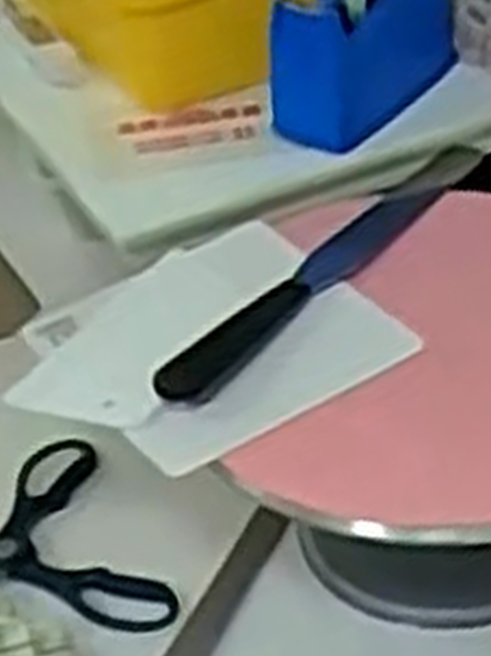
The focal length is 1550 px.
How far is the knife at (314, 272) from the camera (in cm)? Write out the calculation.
Edges: (161, 400), (479, 156)
Physical span across the line of sight ≈ 23.3 cm
Apparent span = √((479 − 161)² + (400 − 156)²) = 401 px
Depth = focal length × physical span ÷ apparent span = 1550 × 23.3 ÷ 401 = 90.1 cm
